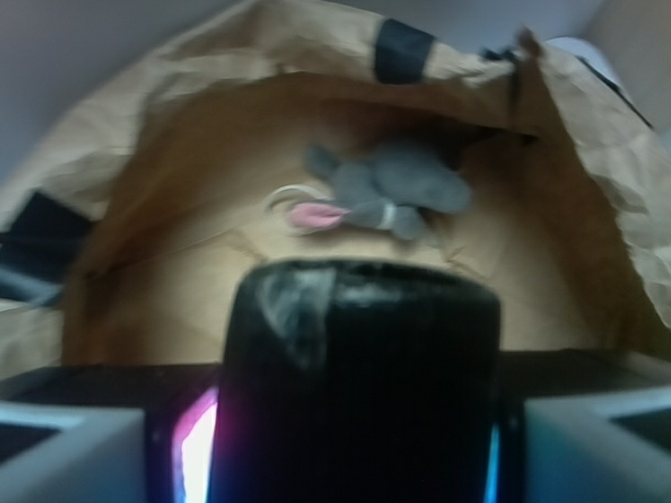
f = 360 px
The distance from the camera to point (x=523, y=171) is 7.6 inches.
The straight-line distance between point (x=523, y=171) and point (x=576, y=242) is 1.8 inches.
Point (x=616, y=105) lies at a distance from point (x=524, y=294) of about 4.7 inches.
Given point (x=524, y=229) and point (x=569, y=61), the farther one from the lens is point (x=524, y=229).
Of point (x=524, y=294) and point (x=616, y=105), the one nearer the lens is point (x=616, y=105).
